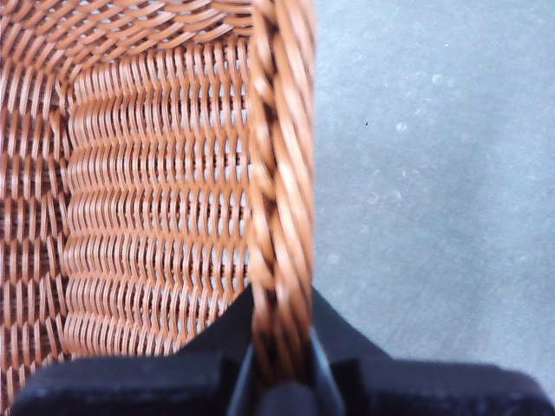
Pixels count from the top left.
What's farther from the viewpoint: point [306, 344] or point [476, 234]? Point [476, 234].
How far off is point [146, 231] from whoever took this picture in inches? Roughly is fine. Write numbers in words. Eight inches.
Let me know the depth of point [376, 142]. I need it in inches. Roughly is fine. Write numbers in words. Eighteen inches.
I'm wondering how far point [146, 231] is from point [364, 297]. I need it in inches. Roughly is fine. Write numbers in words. Ten inches.
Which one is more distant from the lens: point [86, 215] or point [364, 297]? Point [364, 297].
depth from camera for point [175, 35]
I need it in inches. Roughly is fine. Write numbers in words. Eight inches.
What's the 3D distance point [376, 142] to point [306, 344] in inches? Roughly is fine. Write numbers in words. Sixteen inches.
